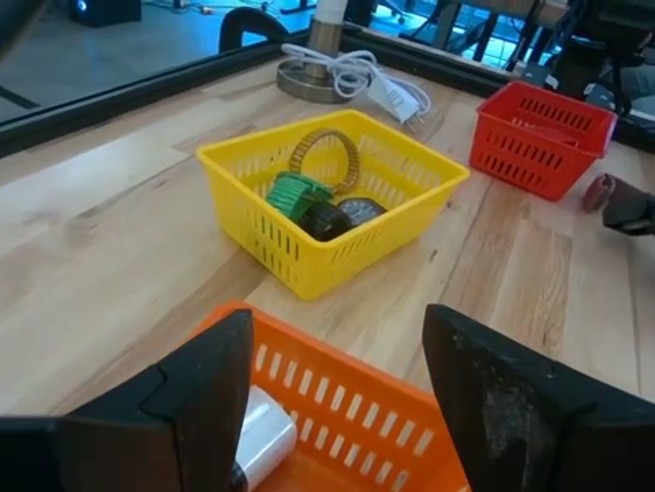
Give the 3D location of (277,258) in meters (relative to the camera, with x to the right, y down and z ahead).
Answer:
(-0.030, 0.008, 0.260)

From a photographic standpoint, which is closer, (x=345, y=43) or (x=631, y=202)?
(x=631, y=202)

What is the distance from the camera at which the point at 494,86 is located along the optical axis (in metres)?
0.627

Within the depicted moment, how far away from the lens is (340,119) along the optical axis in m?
0.347

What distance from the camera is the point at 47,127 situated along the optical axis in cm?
34.3

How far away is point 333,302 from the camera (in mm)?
269

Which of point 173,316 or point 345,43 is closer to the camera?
point 173,316

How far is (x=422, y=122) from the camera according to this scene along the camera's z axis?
520 mm

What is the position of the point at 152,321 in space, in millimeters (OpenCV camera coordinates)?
(-94, 40, 231)

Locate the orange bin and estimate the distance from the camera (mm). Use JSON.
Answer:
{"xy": [340, 397], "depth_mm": 169}

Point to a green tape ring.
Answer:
(299, 196)

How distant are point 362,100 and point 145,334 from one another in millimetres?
408

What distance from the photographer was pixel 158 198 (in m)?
0.314

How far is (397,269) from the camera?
30.4 cm

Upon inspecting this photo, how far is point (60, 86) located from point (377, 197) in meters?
2.593

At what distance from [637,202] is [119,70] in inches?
114.67

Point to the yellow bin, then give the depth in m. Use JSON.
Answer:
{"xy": [328, 205], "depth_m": 0.288}

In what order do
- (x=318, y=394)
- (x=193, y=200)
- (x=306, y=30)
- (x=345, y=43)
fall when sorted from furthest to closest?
(x=345, y=43) → (x=306, y=30) → (x=193, y=200) → (x=318, y=394)

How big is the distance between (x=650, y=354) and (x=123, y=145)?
410 millimetres

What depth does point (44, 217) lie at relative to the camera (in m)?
0.275
